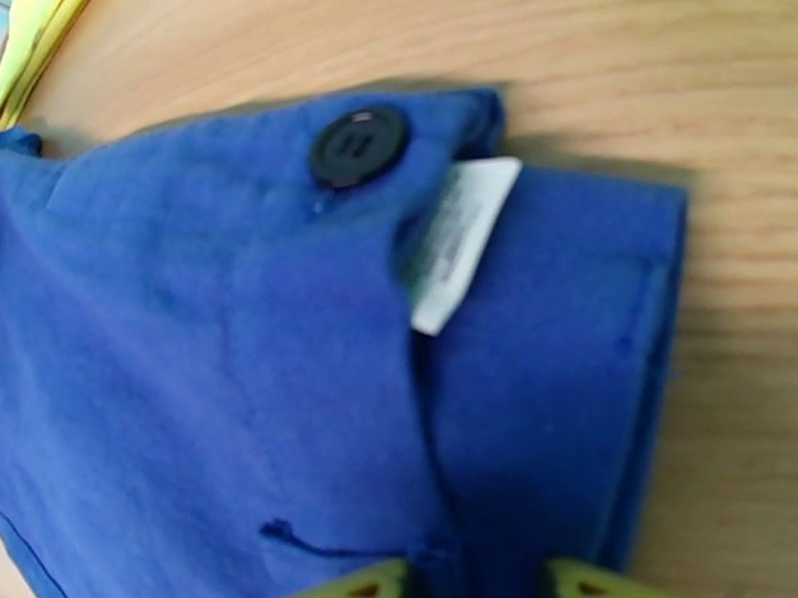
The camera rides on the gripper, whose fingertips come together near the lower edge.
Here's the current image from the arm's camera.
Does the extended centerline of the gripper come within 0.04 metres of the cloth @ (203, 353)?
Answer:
No
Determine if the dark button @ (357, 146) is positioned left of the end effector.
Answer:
Yes
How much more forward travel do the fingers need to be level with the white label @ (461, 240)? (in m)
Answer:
The approach depth from the fingertips to the white label @ (461, 240) is about 0.03 metres.
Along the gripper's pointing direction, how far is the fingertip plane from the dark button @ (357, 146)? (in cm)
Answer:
Only counting the approach direction, the dark button @ (357, 146) is forward of the fingertip plane by 5 centimetres.
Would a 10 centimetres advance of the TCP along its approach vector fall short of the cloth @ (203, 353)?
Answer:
No
